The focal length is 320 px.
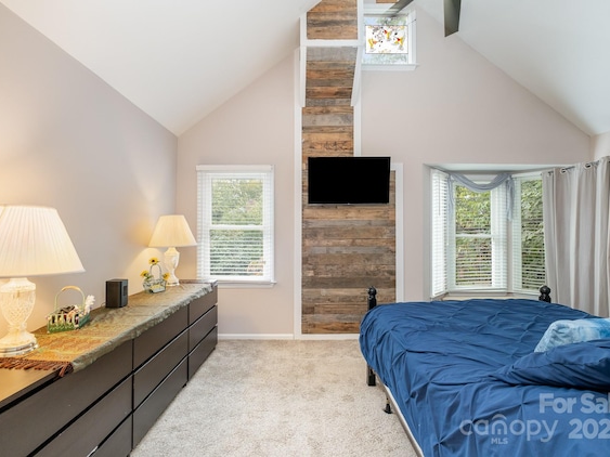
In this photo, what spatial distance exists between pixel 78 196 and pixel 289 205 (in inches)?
87.7

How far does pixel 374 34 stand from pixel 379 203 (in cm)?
217

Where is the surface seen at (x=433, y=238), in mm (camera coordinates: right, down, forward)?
(1687, 134, 4152)

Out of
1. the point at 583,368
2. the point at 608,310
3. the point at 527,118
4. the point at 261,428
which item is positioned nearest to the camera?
the point at 583,368

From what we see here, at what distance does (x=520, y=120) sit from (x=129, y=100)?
4.41 meters

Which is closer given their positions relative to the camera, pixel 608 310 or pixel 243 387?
pixel 243 387

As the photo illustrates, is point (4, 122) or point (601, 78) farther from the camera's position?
point (601, 78)

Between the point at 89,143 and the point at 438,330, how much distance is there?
2.76 metres

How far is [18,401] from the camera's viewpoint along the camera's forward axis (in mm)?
1134

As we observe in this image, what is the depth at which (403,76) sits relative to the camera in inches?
156

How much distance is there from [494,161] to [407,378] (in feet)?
11.1

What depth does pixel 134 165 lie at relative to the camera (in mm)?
2944

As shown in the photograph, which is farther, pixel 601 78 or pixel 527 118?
pixel 527 118

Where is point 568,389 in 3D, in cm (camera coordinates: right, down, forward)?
(96, 59, 116)

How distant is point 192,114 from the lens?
3.71 m

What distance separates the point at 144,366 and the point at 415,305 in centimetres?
207

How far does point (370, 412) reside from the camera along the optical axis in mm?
2310

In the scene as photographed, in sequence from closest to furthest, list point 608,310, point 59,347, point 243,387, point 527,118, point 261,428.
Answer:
1. point 59,347
2. point 261,428
3. point 243,387
4. point 608,310
5. point 527,118

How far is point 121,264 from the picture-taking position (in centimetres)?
273

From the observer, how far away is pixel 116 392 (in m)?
1.69

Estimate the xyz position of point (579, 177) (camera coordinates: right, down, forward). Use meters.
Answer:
(3.13, -0.59, 3.63)

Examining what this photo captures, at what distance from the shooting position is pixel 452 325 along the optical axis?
2158 mm

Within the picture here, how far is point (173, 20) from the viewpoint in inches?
93.7
